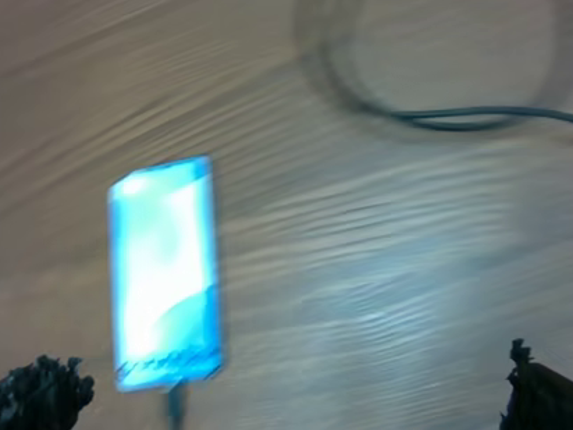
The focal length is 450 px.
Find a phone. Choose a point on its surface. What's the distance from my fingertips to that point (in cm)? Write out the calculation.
Where the fingertips would meet: at (296, 385), depth ≈ 9.5 cm
Phone: at (164, 258), depth ≈ 32.9 cm
Forward = object depth - fingertip depth = 32.9 - 9.5 = 23.4 cm
Right of the fingertips ≈ -9.7 cm
Down from the fingertips ≈ -0.7 cm
Straight-line distance = √(forward² + right² + down²) = √(23.4² + (-9.7)² + (-0.7)²) = 25.3 cm
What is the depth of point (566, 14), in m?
0.31
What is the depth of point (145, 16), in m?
0.40
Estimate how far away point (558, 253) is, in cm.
27.3
